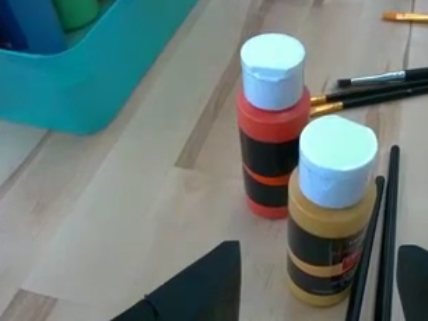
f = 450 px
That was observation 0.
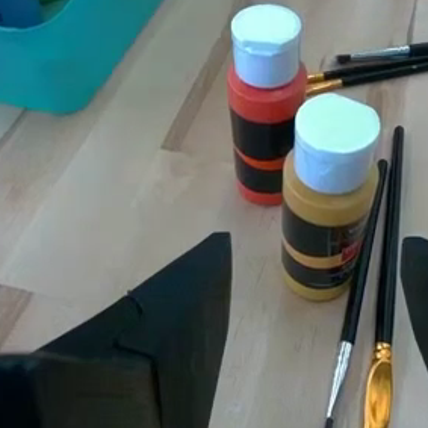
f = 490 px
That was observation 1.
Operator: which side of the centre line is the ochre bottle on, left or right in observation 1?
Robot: right
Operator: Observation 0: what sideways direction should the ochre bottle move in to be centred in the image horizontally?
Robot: left
